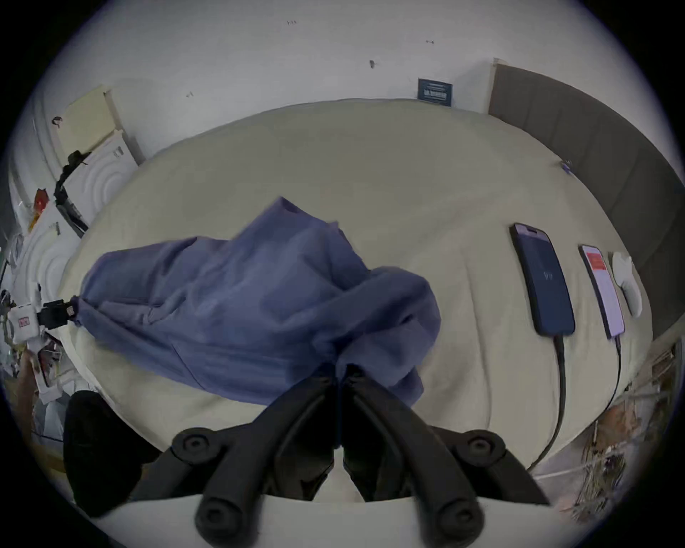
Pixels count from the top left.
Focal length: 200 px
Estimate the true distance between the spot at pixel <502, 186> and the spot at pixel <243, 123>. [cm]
Best guess: 93.3 centimeters.

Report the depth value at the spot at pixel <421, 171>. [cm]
The depth is 26.3 centimeters.

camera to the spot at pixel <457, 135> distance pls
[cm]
Depth: 35.5 centimeters.

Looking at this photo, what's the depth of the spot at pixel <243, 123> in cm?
63.7 centimeters or so.

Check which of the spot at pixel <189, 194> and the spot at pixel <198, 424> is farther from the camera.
The spot at pixel <189, 194> is further away.

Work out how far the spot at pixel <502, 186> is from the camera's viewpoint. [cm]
Somewhere near 24.0 centimeters.

